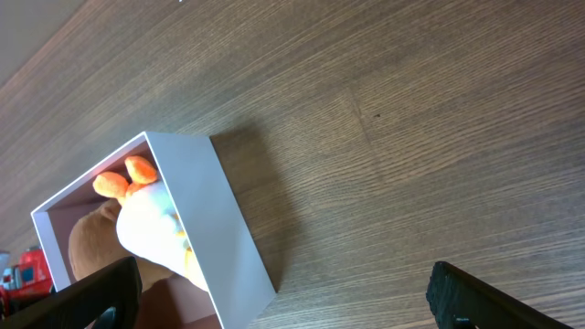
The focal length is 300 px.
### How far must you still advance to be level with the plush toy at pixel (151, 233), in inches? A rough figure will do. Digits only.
6

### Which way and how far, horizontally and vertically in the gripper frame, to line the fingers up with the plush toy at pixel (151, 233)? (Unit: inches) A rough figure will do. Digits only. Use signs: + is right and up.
[-5, -4]

